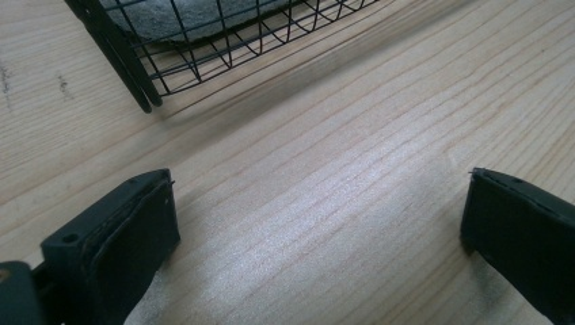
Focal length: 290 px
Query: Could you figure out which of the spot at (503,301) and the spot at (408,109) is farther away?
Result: The farther one is the spot at (408,109).
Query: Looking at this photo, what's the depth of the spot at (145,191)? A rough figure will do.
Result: About 0.07 metres.
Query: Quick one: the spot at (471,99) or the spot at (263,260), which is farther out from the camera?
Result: Looks like the spot at (471,99).
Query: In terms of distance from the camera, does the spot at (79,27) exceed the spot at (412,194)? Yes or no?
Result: yes
